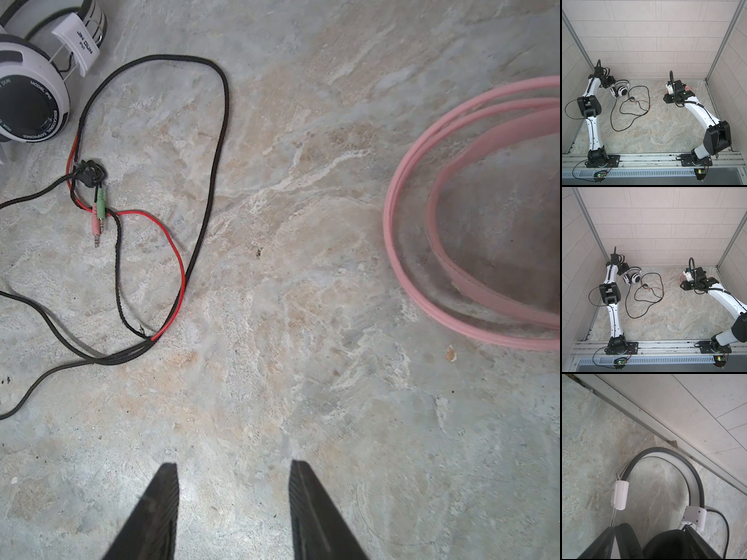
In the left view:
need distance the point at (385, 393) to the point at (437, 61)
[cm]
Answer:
28.2
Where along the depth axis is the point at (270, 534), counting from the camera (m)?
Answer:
0.251
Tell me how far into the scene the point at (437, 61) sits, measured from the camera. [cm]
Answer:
32.5
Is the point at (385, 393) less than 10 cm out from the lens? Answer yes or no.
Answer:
No
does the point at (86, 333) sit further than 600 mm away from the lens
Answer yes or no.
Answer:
No
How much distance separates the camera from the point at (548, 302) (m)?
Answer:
0.268
